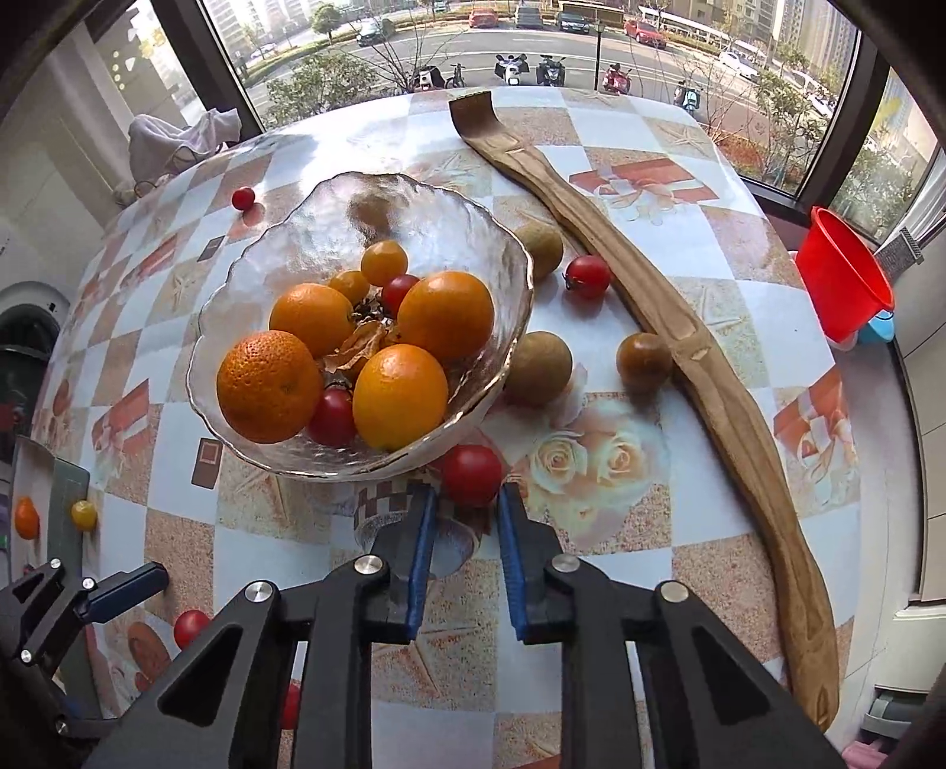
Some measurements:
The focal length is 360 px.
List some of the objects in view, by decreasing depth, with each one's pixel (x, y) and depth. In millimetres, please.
red cherry tomato: [243, 199]; 213 mm
orange fruit: [353, 285]; 148 mm
brown kiwi fruit: [544, 243]; 146 mm
orange fruit: [382, 261]; 146 mm
clear glass bowl: [439, 228]; 144 mm
red cherry tomato: [588, 277]; 141 mm
red cherry tomato: [392, 294]; 140 mm
orange fruit: [320, 316]; 129 mm
brown kiwi fruit: [541, 368]; 123 mm
brown kiwi fruit: [644, 361]; 122 mm
red cherry tomato: [332, 424]; 122 mm
orange fruit: [449, 314]; 119 mm
red cherry tomato: [472, 475]; 115 mm
orange fruit: [400, 395]; 110 mm
orange fruit: [269, 384]; 96 mm

